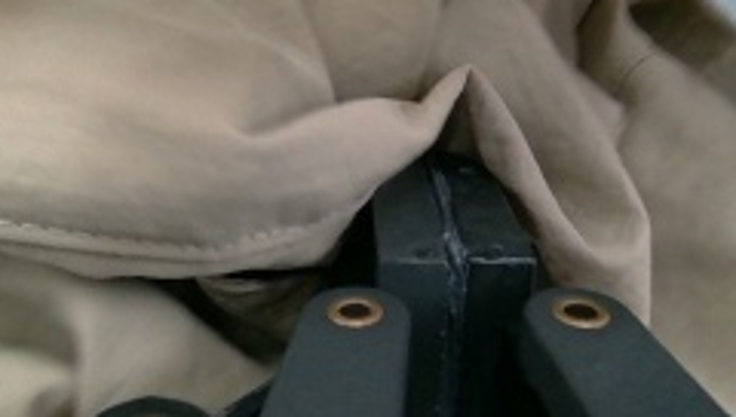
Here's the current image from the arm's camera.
(1) Could you tell me how far apart the spot at x=326, y=237 and the spot at x=630, y=292 really are? No need to be exact. Reply in plain English.
Solution: It's about 5 centimetres.
(2) Find the depth of the spot at x=443, y=164. No need to be exact. Reply in plain English.
Solution: It's 11 centimetres away.
(3) Check the photo: how much farther is the spot at x=495, y=121 than the spot at x=305, y=378? No need to be exact. Reply in plain English.
Solution: by 4 centimetres
